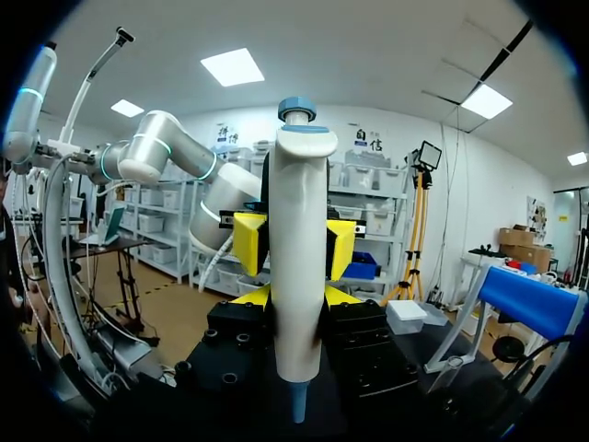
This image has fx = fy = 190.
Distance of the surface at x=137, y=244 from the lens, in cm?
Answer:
102.0 centimetres
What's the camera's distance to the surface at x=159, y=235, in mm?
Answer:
2323 millimetres
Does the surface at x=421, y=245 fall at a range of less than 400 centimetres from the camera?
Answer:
yep
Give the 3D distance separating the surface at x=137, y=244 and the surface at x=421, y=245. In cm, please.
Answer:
255.4 centimetres
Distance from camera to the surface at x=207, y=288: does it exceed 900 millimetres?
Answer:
yep
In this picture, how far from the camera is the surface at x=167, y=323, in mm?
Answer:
1234 millimetres
